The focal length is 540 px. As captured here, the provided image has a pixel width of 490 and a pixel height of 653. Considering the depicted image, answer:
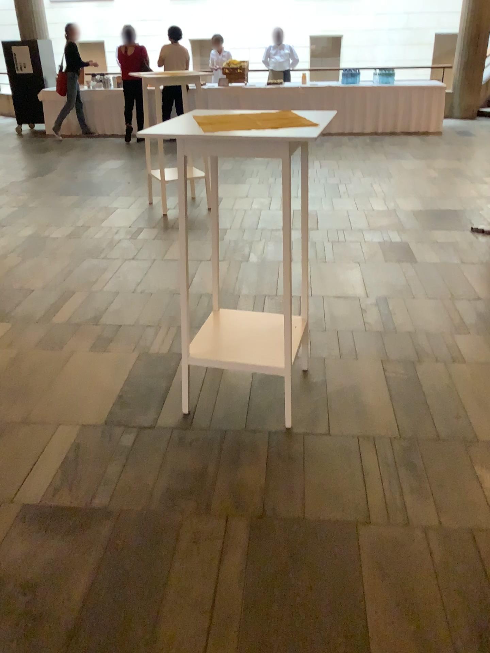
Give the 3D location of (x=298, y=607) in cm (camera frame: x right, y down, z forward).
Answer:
(15, 82, 157)

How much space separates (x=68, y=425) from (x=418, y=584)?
4.95 feet

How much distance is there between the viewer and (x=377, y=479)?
2.02 metres

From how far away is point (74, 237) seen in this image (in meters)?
4.52

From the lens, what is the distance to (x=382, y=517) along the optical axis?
6.11 feet

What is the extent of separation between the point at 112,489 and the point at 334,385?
1119mm

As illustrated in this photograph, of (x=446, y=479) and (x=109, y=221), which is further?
(x=109, y=221)

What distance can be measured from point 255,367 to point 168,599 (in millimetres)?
932

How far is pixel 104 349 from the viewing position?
290 cm

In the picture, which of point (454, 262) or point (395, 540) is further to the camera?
point (454, 262)

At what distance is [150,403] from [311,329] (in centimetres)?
104

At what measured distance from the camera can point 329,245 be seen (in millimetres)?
4281

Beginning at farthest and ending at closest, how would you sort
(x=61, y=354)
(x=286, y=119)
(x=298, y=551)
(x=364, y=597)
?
(x=61, y=354) → (x=286, y=119) → (x=298, y=551) → (x=364, y=597)

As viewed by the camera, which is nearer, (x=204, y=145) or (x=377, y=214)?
(x=204, y=145)

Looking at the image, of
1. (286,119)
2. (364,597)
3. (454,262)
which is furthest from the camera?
(454,262)

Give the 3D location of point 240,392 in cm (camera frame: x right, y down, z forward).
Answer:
(-3, 32, 253)

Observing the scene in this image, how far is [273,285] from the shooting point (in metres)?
3.60

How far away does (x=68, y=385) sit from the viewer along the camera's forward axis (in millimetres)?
2613

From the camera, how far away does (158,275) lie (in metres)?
3.75

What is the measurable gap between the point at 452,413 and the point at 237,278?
189 centimetres

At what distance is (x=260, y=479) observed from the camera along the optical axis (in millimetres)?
2039

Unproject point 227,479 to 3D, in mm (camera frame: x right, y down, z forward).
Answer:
(-71, 583, 2043)

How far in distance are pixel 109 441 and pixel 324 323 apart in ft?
4.65
